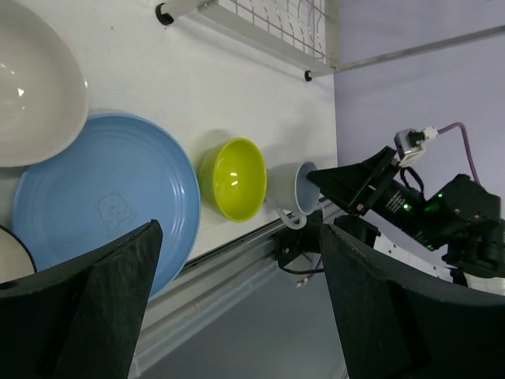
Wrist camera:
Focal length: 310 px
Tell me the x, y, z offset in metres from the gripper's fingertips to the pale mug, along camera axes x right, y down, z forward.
(0.067, -0.014, 0.308)
